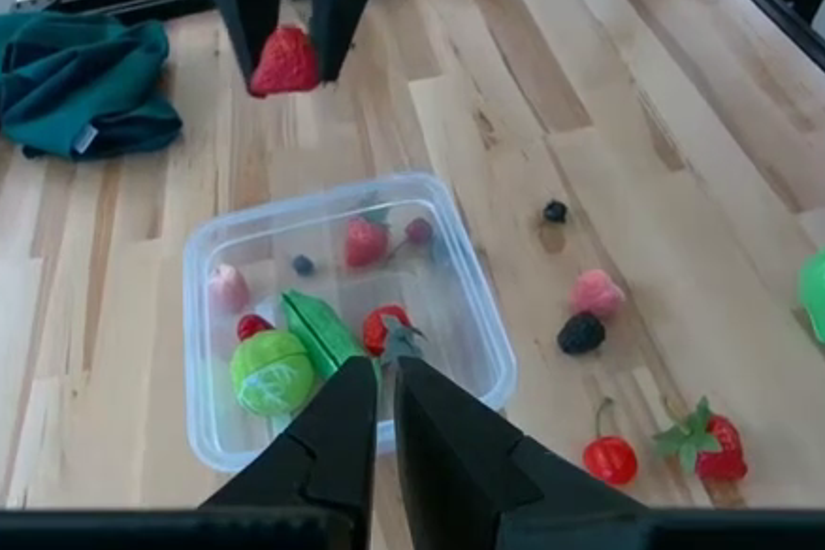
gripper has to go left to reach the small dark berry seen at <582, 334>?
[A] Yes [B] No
[B]
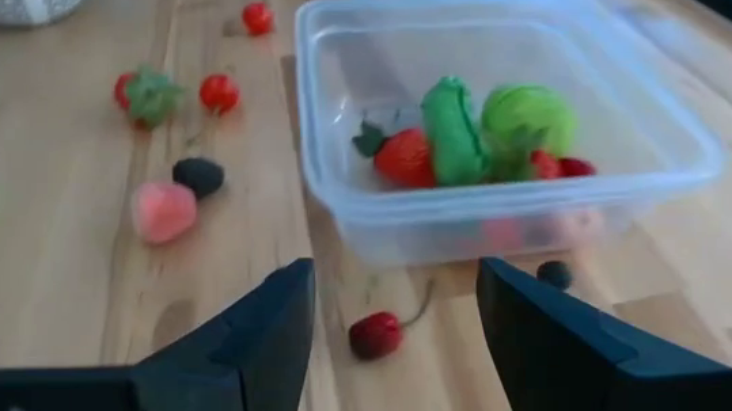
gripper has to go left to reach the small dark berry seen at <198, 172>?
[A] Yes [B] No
[A]
